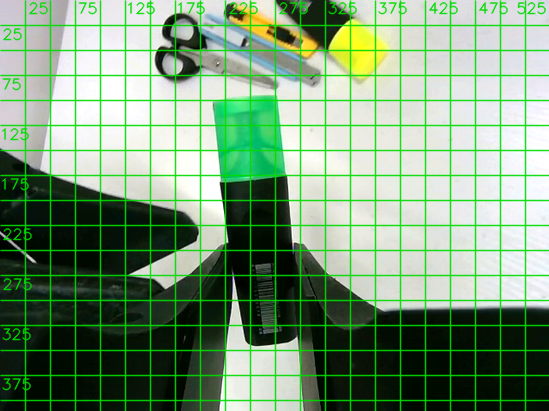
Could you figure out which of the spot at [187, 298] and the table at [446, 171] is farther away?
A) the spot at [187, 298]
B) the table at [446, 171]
B
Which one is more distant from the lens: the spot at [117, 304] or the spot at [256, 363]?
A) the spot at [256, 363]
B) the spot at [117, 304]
A
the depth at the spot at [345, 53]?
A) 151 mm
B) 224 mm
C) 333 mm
B
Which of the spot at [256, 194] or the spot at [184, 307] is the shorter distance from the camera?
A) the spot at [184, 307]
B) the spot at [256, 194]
A
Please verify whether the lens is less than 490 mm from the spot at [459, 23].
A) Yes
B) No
A
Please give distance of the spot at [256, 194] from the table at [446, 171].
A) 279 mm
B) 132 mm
B
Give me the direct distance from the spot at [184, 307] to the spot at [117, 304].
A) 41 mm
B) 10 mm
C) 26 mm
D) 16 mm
A
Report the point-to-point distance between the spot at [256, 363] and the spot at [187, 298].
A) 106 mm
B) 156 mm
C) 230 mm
C
